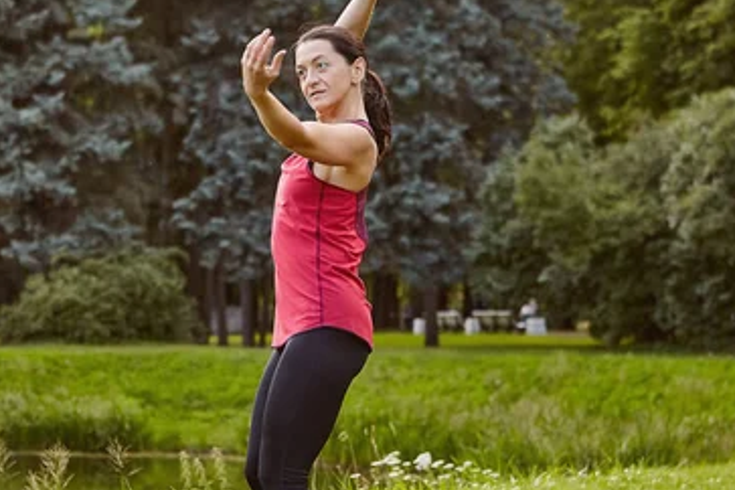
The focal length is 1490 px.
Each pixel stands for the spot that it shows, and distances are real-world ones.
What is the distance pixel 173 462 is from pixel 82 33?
13.2 meters

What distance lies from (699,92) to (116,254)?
1203cm

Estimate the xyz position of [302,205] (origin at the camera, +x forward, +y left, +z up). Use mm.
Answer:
(5279, 230, 140)

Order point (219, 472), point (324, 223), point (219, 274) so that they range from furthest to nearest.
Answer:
point (219, 274), point (219, 472), point (324, 223)

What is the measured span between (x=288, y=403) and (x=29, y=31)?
868 inches

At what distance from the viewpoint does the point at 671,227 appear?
22.2m

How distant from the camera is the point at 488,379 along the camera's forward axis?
59.7ft

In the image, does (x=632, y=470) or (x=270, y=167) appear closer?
(x=632, y=470)

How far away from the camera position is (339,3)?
25.9 m

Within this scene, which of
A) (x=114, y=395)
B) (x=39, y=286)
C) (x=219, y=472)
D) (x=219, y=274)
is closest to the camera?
(x=219, y=472)

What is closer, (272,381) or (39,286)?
(272,381)

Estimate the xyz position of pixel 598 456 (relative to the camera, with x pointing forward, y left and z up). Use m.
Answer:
(13.87, -2.15, -1.97)

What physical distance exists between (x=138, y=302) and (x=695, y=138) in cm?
904

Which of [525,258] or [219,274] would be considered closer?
[525,258]

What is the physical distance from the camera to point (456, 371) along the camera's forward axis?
18702 millimetres

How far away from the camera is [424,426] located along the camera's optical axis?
15.6m

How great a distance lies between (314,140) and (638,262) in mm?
19733

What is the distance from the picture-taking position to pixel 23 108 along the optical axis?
1023 inches

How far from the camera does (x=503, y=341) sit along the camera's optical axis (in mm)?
31855

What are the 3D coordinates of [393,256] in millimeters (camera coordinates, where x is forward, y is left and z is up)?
(25369, -447, -190)

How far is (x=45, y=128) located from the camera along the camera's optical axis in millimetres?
25664

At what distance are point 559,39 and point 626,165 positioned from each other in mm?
6186

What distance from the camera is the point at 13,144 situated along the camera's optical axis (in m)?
25.7
